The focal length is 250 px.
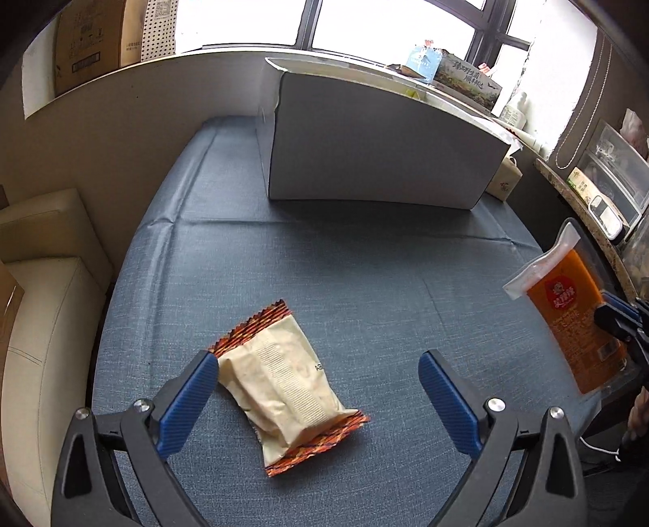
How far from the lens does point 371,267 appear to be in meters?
0.194

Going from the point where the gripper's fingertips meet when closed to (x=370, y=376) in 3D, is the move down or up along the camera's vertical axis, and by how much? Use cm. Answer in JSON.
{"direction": "down", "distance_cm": 2.3}

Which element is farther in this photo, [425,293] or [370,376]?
[425,293]

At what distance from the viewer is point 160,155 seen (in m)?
0.383

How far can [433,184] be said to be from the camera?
0.817 feet

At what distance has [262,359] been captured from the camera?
0.117m

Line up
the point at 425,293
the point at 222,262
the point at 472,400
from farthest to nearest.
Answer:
the point at 425,293
the point at 222,262
the point at 472,400

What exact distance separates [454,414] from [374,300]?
0.109 m

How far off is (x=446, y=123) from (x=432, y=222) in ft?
0.371

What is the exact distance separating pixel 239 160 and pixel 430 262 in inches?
9.30

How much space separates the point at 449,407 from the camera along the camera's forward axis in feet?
0.254

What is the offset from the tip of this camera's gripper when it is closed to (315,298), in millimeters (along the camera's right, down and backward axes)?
(-3, -23, -37)

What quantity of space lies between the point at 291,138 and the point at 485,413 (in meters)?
0.207

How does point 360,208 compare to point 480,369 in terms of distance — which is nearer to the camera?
point 480,369

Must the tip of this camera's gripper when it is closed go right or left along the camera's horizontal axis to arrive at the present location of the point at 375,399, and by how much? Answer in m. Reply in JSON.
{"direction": "right", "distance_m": 0.033}

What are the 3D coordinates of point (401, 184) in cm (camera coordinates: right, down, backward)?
(8.7, -10.2, -24.1)

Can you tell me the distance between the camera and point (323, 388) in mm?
117

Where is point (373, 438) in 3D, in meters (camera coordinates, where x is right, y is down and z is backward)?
(0.030, 0.089, -0.119)

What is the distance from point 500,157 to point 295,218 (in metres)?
0.272

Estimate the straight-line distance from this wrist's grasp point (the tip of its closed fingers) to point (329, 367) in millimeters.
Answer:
20

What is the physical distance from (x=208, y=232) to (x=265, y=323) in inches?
3.86

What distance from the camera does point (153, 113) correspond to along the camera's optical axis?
1.006 feet

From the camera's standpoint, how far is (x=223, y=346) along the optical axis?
12.7 cm

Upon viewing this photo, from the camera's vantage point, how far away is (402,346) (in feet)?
0.518

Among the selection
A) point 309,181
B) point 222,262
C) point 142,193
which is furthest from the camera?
point 142,193

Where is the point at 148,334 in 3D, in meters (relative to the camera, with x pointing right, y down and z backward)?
(-0.106, 0.033, -0.126)

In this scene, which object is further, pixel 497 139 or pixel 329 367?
pixel 497 139
